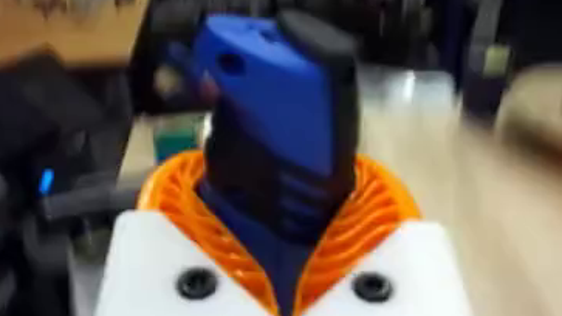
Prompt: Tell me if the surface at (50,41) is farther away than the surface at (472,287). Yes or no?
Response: yes

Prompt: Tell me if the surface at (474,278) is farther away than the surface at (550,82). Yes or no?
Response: no

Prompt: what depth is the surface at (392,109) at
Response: around 97.5cm

